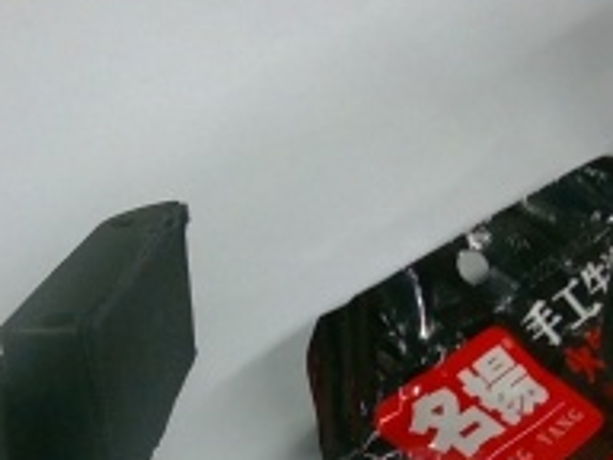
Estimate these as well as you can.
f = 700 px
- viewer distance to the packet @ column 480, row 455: 12.8 cm.
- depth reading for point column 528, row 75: 23.6 cm.
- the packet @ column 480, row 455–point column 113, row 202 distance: 10.6 cm.
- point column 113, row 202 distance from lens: 17.6 cm.
